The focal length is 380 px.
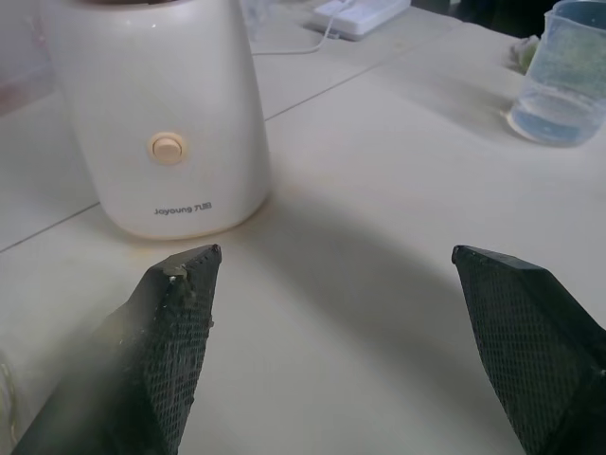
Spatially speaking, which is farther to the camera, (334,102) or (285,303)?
(334,102)

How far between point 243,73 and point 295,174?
0.376 feet

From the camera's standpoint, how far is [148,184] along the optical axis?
0.765 feet

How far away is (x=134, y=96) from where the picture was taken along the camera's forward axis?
0.20 m

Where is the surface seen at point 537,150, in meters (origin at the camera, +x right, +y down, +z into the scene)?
(0.243, -0.083, 0.374)

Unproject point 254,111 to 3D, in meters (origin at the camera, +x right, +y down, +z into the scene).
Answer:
(-0.031, -0.080, 0.249)

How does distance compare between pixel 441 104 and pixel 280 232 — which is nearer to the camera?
pixel 280 232

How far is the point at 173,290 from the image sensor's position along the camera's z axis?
2.64 inches

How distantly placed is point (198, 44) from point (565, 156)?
367mm

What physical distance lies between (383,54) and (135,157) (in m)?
0.42

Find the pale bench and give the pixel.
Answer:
(379, 171)

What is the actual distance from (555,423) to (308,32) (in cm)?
59.8

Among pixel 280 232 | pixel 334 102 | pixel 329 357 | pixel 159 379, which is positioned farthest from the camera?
pixel 334 102

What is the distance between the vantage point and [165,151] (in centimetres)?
21.7

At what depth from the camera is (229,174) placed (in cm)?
24.7

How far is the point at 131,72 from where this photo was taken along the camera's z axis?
0.628ft

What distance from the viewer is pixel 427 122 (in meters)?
0.40

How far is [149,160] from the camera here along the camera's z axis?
221 mm
